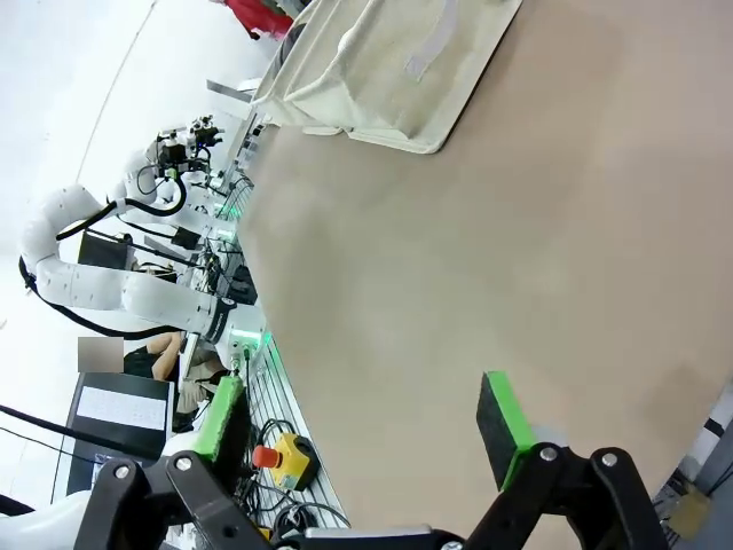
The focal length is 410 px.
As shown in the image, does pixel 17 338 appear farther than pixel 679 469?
Yes

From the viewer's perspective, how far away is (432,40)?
332mm

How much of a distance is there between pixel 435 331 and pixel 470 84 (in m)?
0.236

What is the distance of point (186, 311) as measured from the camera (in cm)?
97.9

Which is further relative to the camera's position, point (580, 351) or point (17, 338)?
point (17, 338)

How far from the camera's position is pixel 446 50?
13.62 inches

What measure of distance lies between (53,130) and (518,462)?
5.817 m

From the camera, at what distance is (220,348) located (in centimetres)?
106.2

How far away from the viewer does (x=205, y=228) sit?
6.925ft

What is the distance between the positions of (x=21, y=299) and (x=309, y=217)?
5.202 metres

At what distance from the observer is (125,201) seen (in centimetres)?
104.8

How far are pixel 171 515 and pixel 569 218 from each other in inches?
9.88

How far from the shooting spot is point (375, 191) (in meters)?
0.479

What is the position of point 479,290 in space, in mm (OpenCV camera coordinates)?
(78, 5, 285)

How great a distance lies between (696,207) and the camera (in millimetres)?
162

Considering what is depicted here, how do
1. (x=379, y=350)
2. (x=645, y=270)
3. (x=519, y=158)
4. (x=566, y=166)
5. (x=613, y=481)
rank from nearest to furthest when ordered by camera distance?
1. (x=613, y=481)
2. (x=645, y=270)
3. (x=566, y=166)
4. (x=519, y=158)
5. (x=379, y=350)

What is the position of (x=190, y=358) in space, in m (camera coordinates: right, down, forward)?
(-0.991, 0.421, 2.169)

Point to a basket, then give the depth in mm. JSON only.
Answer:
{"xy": [391, 57], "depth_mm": 328}
